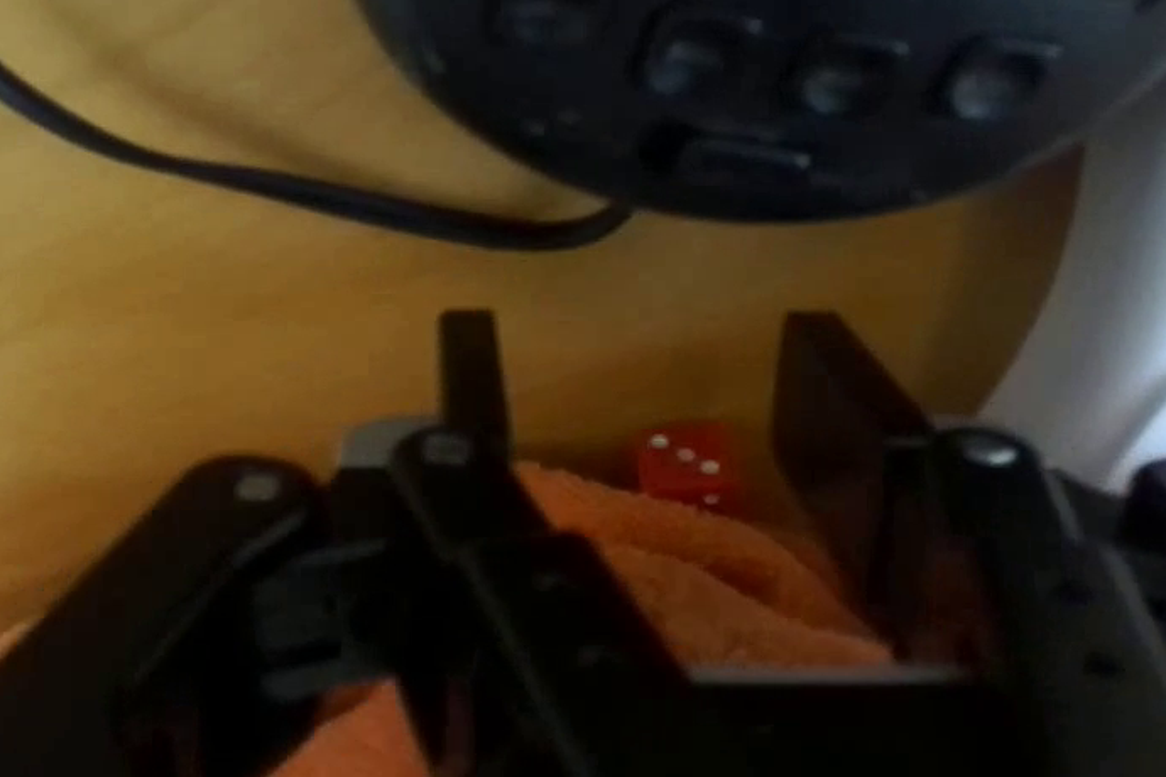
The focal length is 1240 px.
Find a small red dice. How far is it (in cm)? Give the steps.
Pixel: (685, 450)
Edge pixels: (636, 467), (739, 467)
Apparent span = 739 - 636 = 103 px
Real span ≈ 1.7 cm
Depth = focal length × real span / apparent span = 1240 × 1.7 / 103 = 20.5 cm
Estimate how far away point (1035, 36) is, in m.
0.12
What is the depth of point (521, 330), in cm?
19.7
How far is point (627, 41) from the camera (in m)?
0.12
